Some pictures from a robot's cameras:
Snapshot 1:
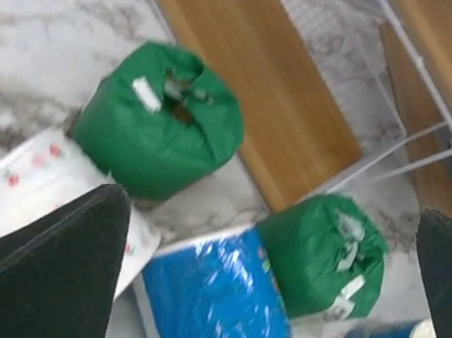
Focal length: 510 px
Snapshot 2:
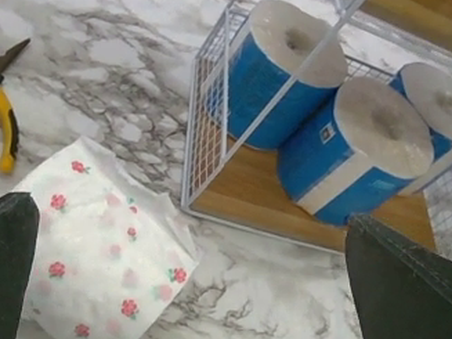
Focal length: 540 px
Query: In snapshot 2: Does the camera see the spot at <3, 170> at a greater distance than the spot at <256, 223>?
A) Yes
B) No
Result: B) No
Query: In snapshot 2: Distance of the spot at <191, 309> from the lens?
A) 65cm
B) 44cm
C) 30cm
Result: B) 44cm
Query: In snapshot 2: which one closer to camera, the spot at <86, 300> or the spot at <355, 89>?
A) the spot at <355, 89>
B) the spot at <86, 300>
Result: B) the spot at <86, 300>
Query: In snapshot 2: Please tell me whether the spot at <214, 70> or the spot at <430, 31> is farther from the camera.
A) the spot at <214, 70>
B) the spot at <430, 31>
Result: A) the spot at <214, 70>
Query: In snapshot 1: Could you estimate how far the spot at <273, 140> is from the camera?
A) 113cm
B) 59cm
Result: B) 59cm
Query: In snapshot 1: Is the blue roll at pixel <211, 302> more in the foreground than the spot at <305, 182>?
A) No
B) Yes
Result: B) Yes
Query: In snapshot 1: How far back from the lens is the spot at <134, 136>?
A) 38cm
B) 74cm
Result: A) 38cm
